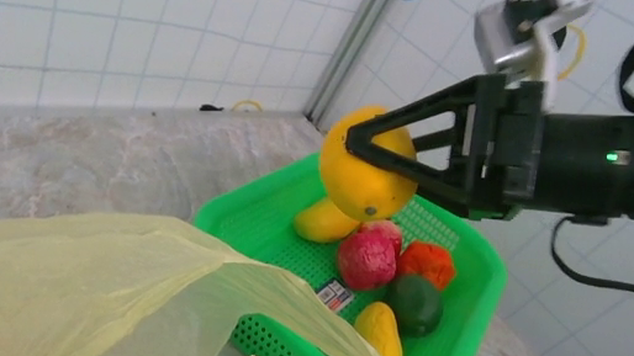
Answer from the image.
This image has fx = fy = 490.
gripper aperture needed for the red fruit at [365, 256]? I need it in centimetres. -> Roughly 6.5 cm
